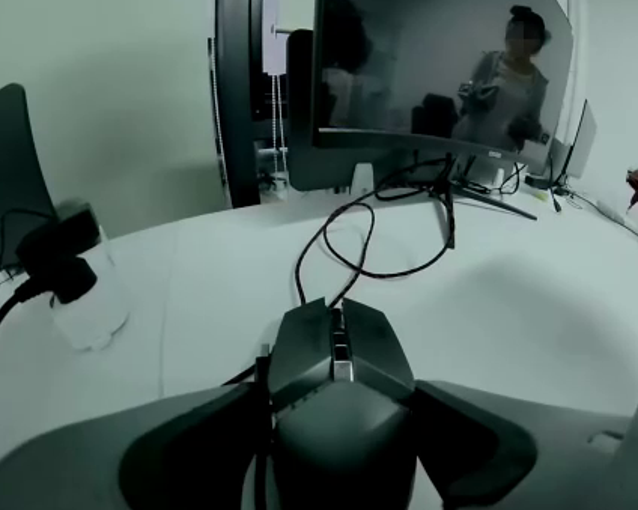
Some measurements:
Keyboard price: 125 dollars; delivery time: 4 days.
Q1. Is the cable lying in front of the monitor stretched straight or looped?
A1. The cable is looped.

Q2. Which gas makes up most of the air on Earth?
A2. Nitrogen

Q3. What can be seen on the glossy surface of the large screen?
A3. A reflection of a person

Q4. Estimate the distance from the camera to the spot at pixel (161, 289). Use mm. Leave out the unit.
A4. 182

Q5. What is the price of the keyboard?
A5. 125 dollars

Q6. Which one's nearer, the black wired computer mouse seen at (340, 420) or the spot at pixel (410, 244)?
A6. black wired computer mouse seen at (340, 420)

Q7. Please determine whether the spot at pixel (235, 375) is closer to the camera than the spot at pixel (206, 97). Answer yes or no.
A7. yes

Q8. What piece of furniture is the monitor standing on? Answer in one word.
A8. Desk

